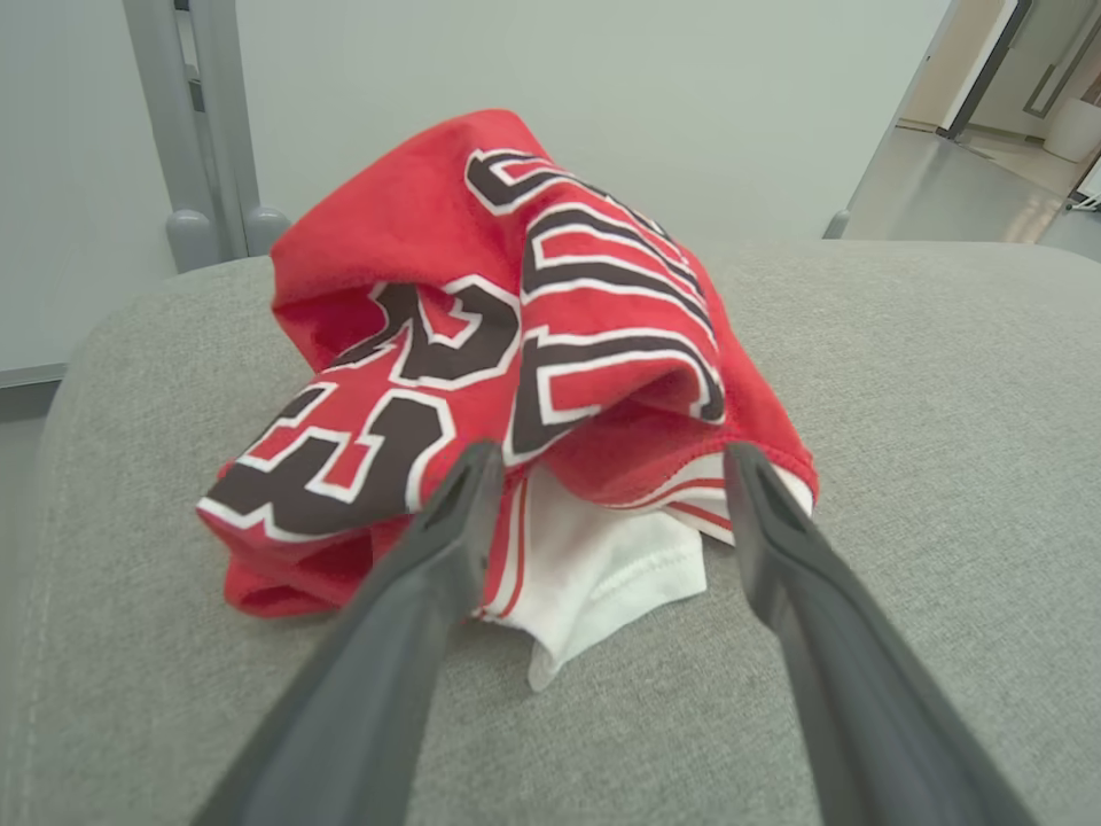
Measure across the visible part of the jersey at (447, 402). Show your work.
Actual size ≈ 15.5 cm
Endpoints: (325, 198), (591, 643)
Size in pixels = √((591 - 325)² + (643 - 198)²) = 518 px
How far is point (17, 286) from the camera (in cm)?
50.0
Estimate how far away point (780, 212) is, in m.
0.939
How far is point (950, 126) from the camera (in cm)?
323.5
